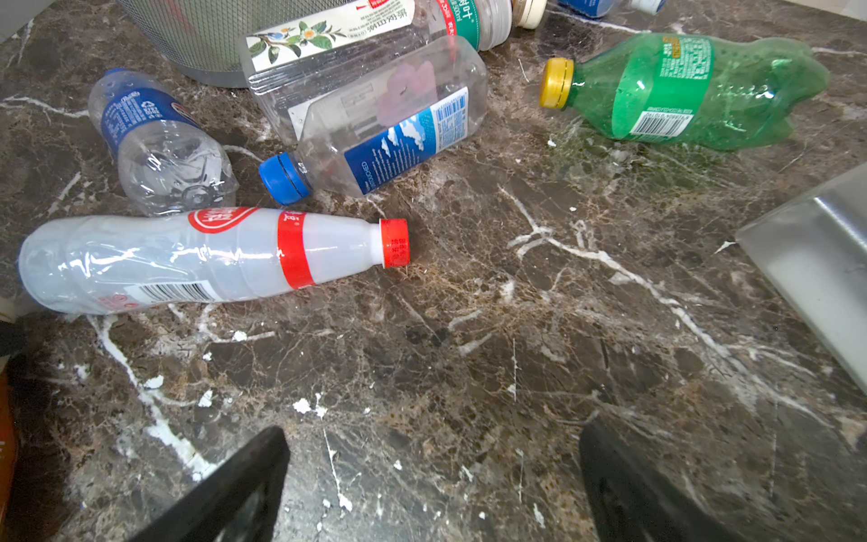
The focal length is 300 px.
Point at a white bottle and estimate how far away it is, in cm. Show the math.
Position in the image: (95, 264)
Edges: (210, 209), (216, 301)
Apparent size = √((216 - 210)² + (301 - 209)²) = 92 px
Real size ≈ 5.0 cm
Depth = focal length × real size / apparent size = 300 × 5.0 / 92 = 16.3 cm
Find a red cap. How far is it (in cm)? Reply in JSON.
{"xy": [395, 232], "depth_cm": 19.1}
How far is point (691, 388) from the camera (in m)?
0.179
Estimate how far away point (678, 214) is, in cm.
21.6
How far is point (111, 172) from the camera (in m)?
0.258
